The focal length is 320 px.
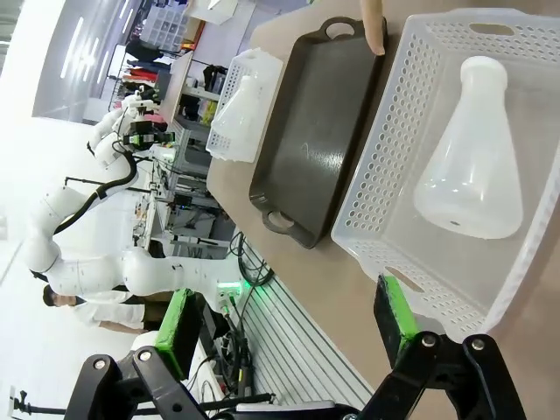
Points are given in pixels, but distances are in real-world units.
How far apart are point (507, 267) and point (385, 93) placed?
0.223 metres

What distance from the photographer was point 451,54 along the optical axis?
1.047 ft

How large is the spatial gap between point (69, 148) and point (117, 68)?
8.240ft

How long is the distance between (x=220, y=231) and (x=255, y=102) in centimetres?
263.5

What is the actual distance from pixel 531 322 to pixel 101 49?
6483 mm

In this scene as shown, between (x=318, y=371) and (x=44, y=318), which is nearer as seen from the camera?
(x=318, y=371)

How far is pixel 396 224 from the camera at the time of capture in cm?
38.0

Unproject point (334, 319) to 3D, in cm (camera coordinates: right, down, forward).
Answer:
(8.1, 15.5, 46.2)

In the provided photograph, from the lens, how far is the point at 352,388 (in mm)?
609

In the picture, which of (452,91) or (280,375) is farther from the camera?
(280,375)

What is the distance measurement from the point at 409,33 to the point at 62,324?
127.55 inches

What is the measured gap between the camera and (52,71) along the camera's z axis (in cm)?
357.4

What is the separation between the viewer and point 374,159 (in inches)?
13.33

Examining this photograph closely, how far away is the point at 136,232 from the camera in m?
2.708

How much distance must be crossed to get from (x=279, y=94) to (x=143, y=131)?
425 millimetres

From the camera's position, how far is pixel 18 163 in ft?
10.020

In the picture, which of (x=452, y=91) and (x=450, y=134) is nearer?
(x=450, y=134)

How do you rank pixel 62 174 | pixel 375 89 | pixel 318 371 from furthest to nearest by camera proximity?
pixel 62 174 → pixel 318 371 → pixel 375 89

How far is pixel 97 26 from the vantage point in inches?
163.21

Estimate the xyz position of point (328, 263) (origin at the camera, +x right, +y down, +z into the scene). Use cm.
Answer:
(7.3, 7.2, 49.0)

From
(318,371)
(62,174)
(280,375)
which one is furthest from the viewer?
(62,174)

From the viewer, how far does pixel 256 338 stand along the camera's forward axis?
3.045 ft

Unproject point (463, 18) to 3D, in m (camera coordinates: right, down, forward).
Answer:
(0.184, -0.202, 0.238)
